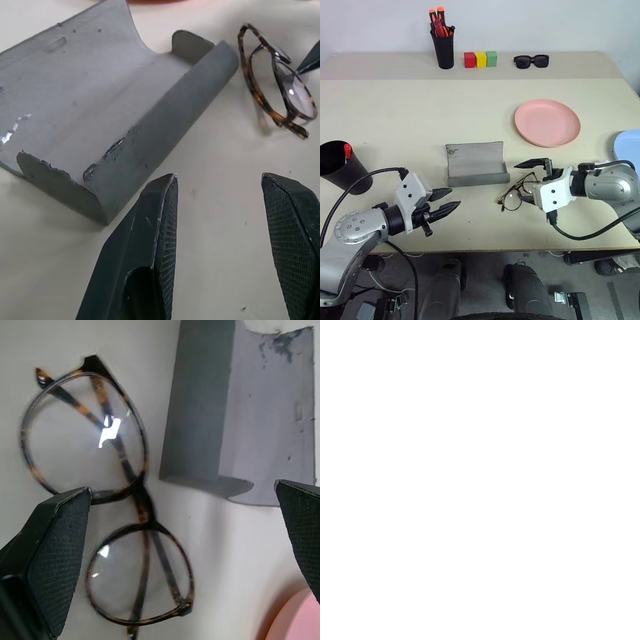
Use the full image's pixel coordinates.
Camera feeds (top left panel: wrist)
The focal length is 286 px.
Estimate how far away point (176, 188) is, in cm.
12.9
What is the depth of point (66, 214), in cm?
14.5
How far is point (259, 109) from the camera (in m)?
0.21
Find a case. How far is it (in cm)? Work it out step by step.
Position in the image: (86, 121)
Edge pixels: (31, 37), (170, 151)
Size in the image = √((170 − 31)² + (151 − 37)²) = 180 px
True size ≈ 10.9 cm
Depth = focal length × true size ÷ size in the image = 286 × 10.9 ÷ 180 = 17.3 cm
